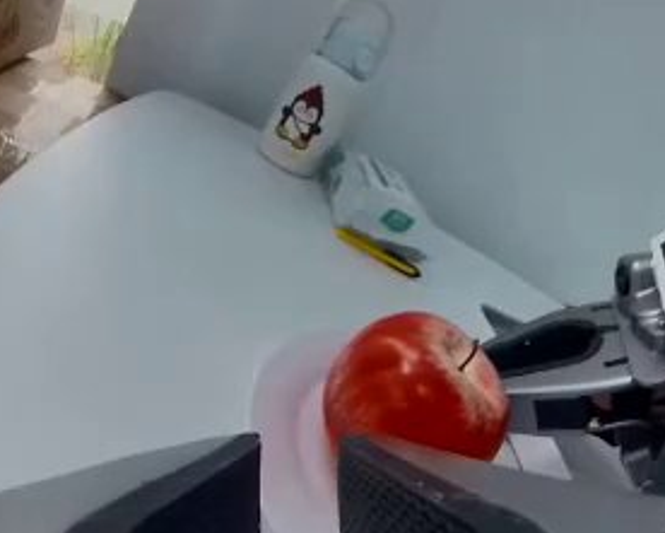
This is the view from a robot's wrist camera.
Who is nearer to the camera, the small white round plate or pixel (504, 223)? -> I'd say the small white round plate.
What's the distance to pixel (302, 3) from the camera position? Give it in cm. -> Close to 45.1 centimeters.
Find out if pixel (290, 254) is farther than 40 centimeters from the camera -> nope
